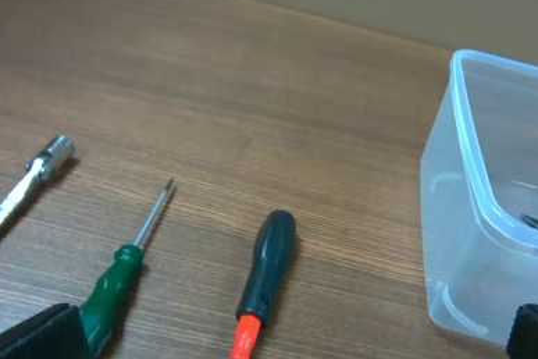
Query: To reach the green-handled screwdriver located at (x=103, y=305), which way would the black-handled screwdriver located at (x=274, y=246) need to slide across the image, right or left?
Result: left
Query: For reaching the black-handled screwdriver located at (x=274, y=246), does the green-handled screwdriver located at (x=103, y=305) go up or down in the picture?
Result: up
